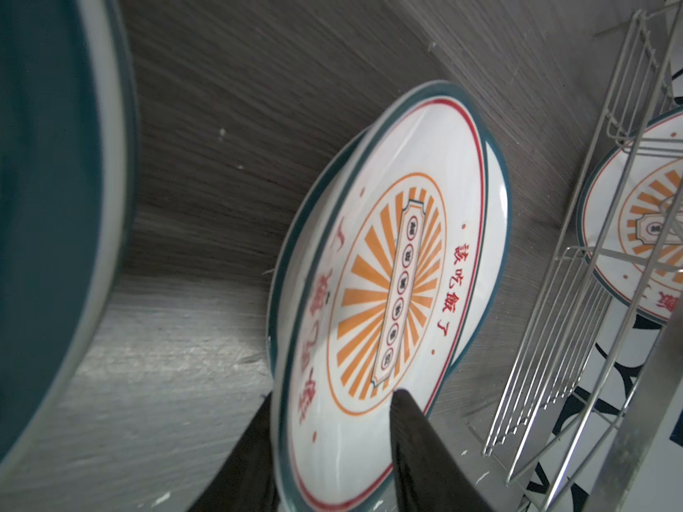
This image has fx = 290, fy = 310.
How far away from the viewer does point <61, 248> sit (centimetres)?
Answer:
5.2 cm.
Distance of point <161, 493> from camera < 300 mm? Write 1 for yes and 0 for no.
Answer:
1
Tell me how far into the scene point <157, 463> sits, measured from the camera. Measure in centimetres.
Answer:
12.8 cm.
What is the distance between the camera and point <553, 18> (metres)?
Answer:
0.191 m.
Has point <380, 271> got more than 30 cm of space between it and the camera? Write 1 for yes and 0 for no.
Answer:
0
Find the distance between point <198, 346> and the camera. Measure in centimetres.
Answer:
12.1 cm.
